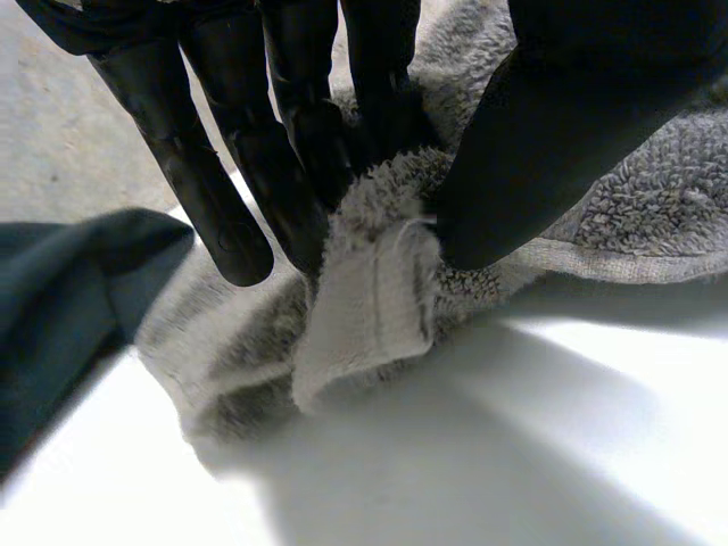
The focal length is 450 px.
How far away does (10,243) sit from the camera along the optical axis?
23.6cm

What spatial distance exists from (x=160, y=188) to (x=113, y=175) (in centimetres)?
5.6

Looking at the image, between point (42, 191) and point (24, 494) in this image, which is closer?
point (24, 494)

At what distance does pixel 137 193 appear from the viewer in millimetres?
567

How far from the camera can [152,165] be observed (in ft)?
1.866

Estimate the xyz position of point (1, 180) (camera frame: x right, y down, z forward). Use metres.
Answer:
(-0.407, -0.108, 0.496)

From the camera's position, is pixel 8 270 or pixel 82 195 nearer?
pixel 8 270

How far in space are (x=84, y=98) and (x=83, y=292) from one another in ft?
1.334

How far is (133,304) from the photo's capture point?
242 mm

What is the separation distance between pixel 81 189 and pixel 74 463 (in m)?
0.460

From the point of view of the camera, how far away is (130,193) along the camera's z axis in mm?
564

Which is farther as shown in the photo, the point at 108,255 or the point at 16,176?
the point at 16,176

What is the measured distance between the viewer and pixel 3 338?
191 millimetres

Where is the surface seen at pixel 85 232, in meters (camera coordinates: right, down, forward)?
(-0.145, -0.023, 0.230)

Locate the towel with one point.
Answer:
(377, 295)

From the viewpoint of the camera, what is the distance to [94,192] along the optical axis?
0.543m

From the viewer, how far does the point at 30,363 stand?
199 millimetres

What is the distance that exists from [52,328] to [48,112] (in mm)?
420
